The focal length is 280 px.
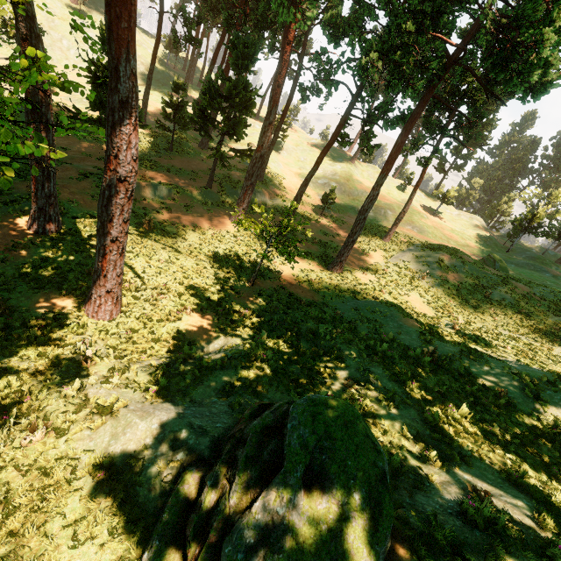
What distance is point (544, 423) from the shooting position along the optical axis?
30.8 ft

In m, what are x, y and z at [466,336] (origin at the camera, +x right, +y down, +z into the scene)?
(10.31, 3.08, 15.52)

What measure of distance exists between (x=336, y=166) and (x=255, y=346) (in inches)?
1744

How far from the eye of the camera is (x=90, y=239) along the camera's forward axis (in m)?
14.5

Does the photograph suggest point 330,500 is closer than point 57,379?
Yes

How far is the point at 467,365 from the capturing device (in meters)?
11.7

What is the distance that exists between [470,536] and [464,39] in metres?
22.3

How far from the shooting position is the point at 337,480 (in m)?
4.38

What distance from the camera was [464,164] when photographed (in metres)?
56.8

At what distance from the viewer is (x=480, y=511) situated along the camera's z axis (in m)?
5.16

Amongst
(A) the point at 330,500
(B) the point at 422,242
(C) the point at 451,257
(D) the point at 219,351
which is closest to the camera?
(A) the point at 330,500

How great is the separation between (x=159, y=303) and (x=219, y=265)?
17.2 ft

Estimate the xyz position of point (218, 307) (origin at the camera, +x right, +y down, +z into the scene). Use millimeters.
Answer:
(-3076, 1331, 13961)

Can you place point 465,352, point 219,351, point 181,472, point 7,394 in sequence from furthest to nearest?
point 465,352
point 219,351
point 7,394
point 181,472

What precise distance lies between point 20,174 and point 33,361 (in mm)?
13736

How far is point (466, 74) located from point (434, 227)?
2215 cm

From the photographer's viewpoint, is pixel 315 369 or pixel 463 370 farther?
pixel 463 370

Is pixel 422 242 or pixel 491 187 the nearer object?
pixel 422 242

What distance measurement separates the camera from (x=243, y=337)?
482 inches

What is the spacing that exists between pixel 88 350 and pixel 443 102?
2272 cm

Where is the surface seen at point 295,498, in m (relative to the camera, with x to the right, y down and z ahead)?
(0.23, 3.25, 4.19)

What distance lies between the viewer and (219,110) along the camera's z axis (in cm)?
2100

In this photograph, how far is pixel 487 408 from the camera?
371 inches
